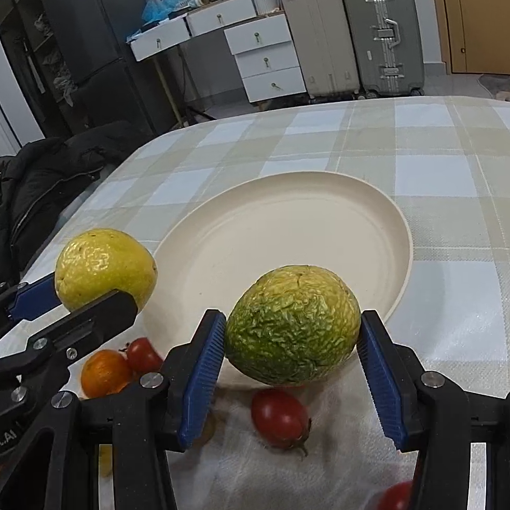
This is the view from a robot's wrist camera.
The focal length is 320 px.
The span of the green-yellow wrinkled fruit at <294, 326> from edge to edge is 0.048 meters.
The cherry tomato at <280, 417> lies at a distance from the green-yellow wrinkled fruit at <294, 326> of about 0.068 meters.
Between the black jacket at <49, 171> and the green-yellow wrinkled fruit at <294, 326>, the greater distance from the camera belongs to the black jacket.
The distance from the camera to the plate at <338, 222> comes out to 0.250 meters.
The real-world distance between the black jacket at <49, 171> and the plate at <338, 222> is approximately 0.790 meters.
